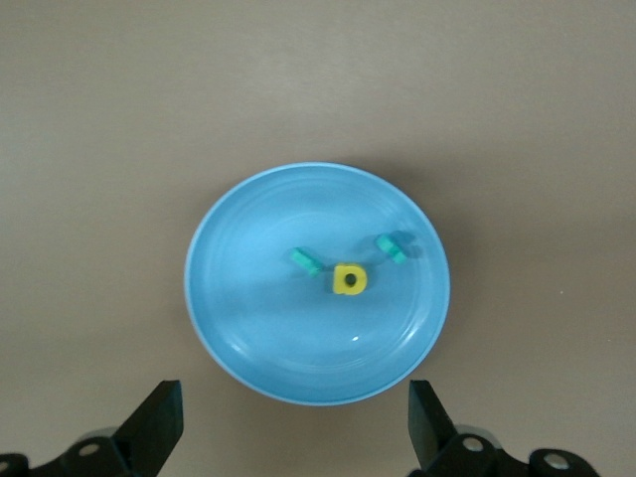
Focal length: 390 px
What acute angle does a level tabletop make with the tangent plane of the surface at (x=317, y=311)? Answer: 1°.
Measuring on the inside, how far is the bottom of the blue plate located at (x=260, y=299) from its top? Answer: 0.021 m.
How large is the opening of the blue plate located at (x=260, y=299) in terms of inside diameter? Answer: 0.189 m.
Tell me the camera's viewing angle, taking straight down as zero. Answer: 16°.
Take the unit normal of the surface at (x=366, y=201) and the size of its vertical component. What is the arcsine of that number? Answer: 70°.
